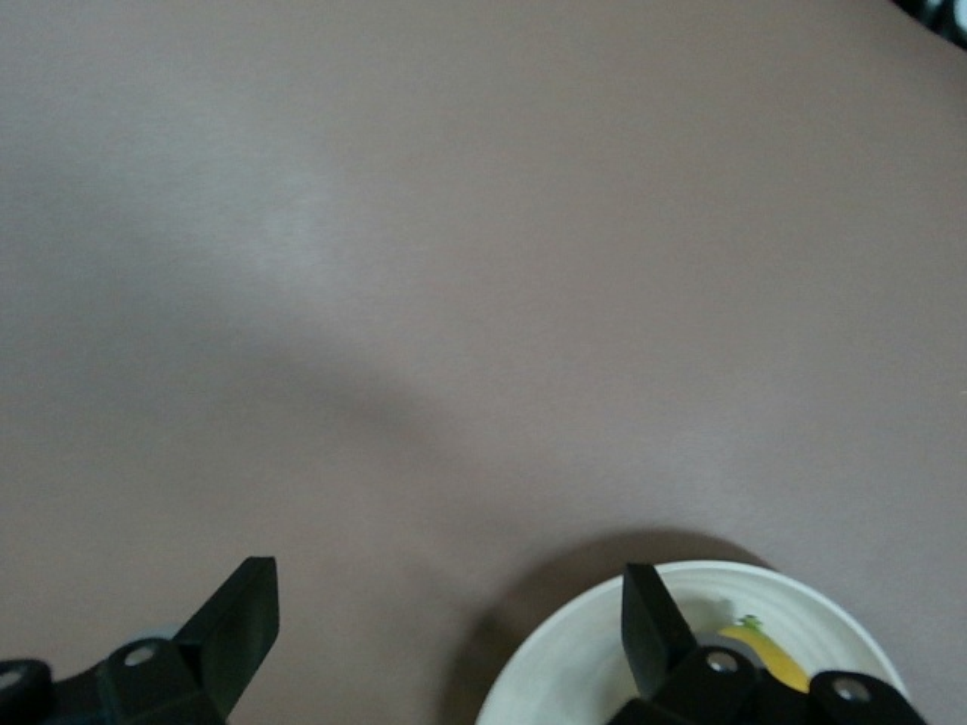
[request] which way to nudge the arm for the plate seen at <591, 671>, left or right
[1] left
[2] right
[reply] 2
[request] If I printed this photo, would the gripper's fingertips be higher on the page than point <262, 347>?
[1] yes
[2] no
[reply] 2
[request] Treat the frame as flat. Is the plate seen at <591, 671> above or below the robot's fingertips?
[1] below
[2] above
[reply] 1
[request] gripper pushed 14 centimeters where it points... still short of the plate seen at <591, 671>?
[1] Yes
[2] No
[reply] 2
